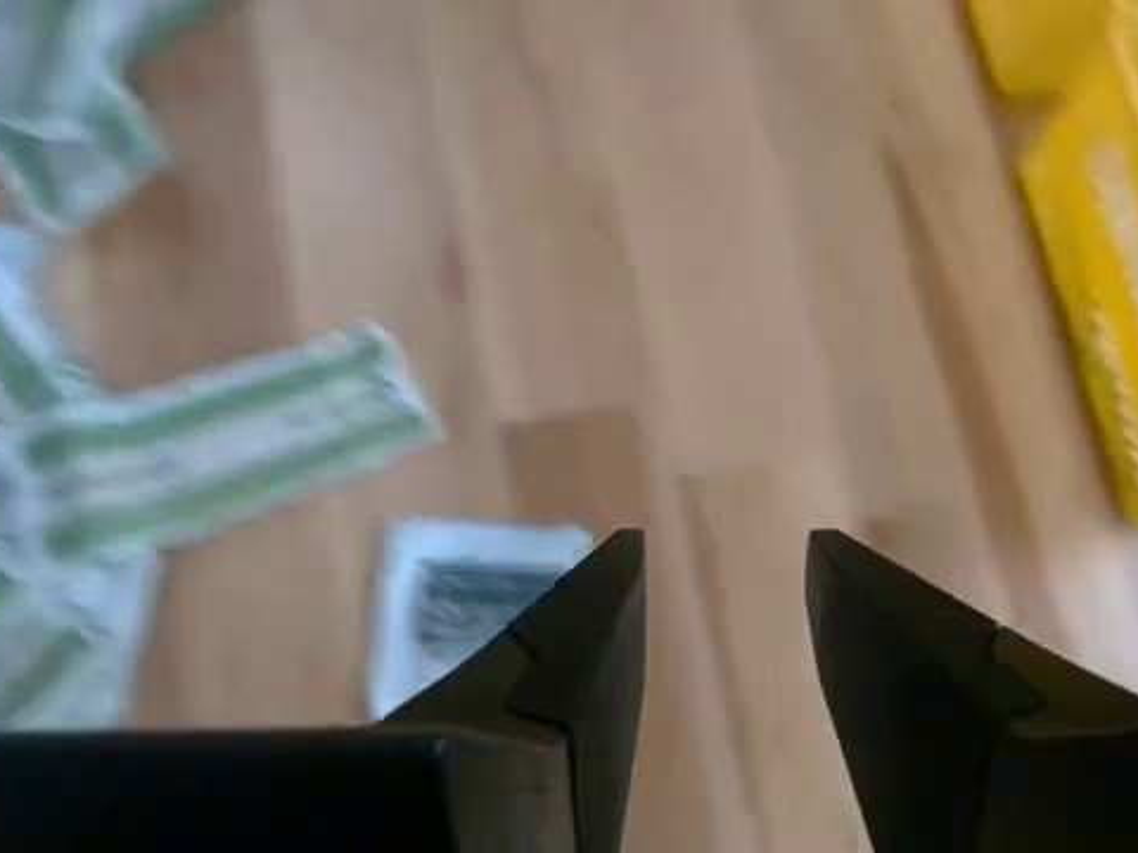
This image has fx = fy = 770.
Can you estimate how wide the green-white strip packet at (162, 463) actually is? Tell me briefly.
4 centimeters or so.
